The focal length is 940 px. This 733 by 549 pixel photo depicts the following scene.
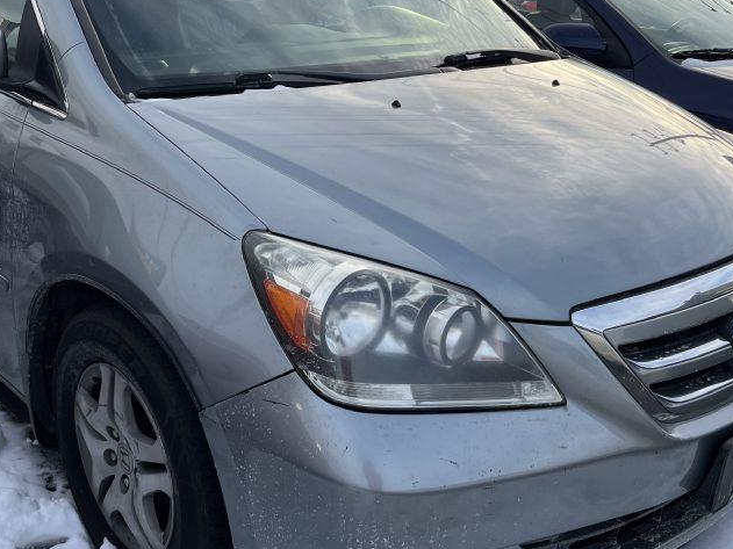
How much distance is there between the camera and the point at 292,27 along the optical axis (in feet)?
8.83

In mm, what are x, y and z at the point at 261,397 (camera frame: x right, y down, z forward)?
(-196, 229, 1762)

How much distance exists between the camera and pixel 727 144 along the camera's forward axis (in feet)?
9.05

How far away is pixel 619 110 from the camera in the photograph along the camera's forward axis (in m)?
2.69

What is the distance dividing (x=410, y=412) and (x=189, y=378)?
45 centimetres

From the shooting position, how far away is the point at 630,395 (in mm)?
1864

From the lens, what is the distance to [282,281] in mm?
1778

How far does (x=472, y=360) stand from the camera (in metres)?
1.78

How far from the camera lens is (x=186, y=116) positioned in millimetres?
2115

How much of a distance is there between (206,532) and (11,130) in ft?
3.87

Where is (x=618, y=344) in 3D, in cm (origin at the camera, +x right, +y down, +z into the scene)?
(48, 13, 186)

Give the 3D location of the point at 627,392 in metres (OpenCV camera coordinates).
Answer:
(0.50, 0.22, 1.86)

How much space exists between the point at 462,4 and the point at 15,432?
82.0 inches

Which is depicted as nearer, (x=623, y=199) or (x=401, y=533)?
(x=401, y=533)

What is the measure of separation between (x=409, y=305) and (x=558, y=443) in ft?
1.21

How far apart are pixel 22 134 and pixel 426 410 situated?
4.31 feet

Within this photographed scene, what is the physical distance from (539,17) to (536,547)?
373 centimetres

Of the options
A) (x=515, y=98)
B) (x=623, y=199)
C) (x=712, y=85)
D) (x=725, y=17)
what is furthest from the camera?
(x=725, y=17)

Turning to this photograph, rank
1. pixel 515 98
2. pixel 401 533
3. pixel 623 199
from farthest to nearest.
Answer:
pixel 515 98, pixel 623 199, pixel 401 533

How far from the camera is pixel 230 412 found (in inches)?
71.2

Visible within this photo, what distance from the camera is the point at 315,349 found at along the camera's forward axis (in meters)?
1.74

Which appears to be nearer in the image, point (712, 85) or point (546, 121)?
point (546, 121)

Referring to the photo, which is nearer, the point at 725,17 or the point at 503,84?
the point at 503,84
